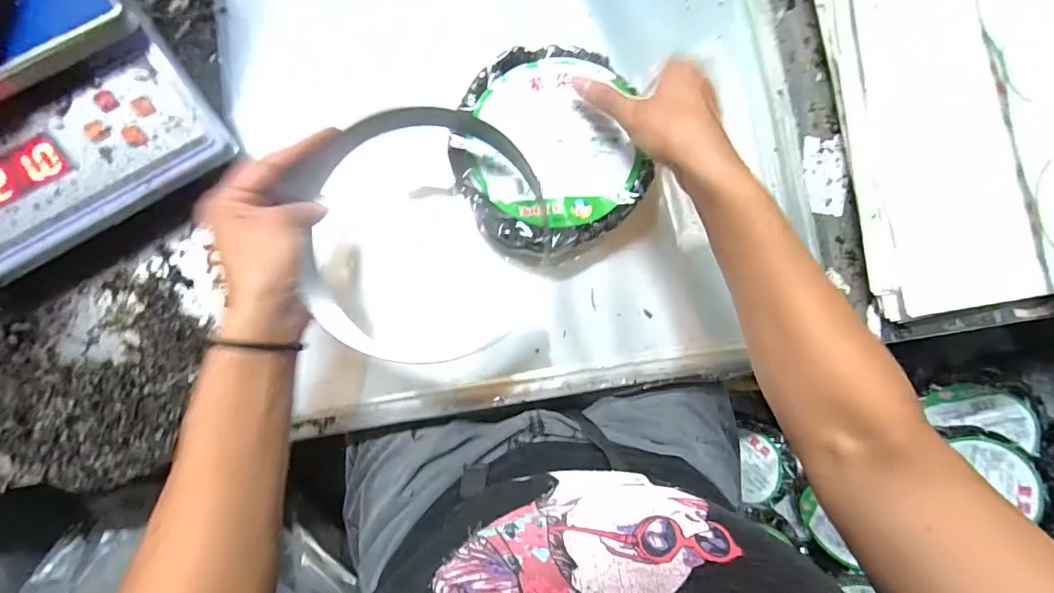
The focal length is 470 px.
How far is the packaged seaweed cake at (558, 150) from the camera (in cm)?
40.6
